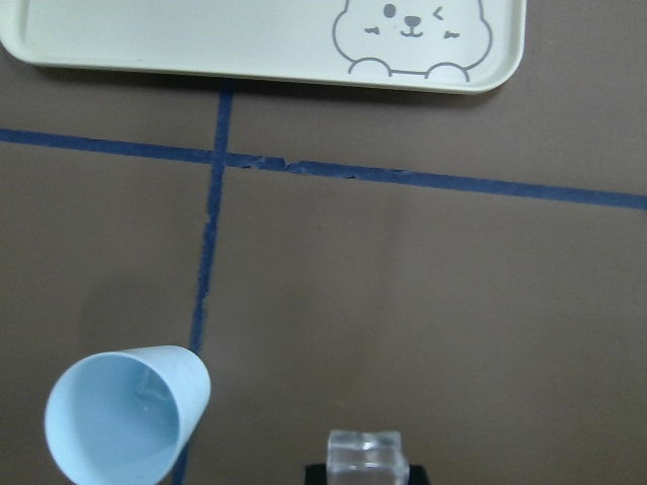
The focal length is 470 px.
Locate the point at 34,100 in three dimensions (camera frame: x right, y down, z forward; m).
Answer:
(-0.218, -0.106, 0.350)

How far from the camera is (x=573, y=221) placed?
1.059ft

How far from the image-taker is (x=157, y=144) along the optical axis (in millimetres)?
343

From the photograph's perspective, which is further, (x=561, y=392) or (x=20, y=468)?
(x=20, y=468)

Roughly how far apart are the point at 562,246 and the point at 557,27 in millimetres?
154

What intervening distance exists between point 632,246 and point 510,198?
3.48 inches

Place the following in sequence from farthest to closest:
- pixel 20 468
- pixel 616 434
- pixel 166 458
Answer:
pixel 20 468 > pixel 616 434 > pixel 166 458

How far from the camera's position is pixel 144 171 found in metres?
0.343

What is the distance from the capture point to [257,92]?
34.0 cm

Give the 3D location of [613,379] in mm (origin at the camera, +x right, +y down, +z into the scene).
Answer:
(196, 94, 317)

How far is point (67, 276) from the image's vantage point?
34.3 cm

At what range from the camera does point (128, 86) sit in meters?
0.346

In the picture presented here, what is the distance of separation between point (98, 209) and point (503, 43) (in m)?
0.315

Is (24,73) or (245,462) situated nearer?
(245,462)

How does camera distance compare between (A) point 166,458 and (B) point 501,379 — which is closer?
(A) point 166,458

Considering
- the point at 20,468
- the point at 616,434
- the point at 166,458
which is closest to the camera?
the point at 166,458

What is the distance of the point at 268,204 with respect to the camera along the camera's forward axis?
336 mm

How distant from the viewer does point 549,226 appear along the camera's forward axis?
0.324 metres

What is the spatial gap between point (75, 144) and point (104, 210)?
0.055 metres

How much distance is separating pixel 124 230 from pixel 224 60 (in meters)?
0.144

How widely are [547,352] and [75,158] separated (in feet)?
1.200

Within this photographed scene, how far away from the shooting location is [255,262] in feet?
1.099

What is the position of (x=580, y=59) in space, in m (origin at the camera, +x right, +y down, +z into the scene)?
(0.180, -0.128, 0.327)
